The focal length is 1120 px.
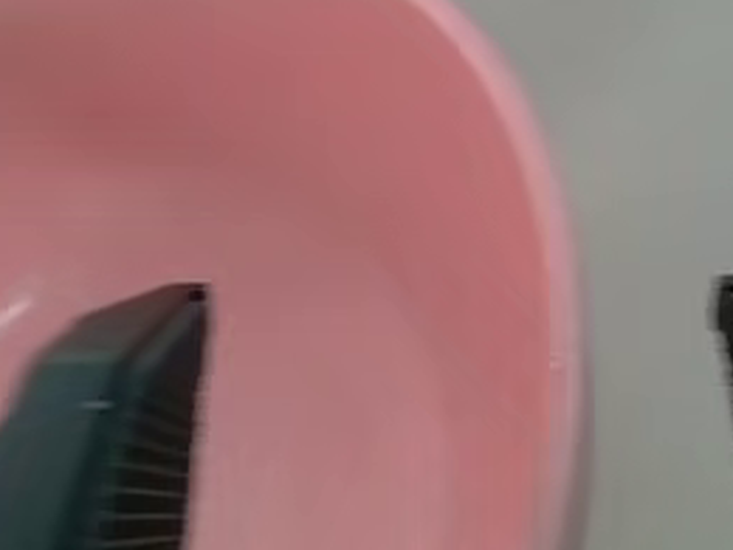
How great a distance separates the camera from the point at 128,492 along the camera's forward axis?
0.071m

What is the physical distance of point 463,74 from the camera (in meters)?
0.126

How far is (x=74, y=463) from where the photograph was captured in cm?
6.8

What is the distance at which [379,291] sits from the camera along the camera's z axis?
0.165 metres

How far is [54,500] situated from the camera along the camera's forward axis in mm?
65

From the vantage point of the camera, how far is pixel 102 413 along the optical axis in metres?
0.072

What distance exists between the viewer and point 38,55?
176mm

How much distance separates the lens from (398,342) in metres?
0.160

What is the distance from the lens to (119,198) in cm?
18.9
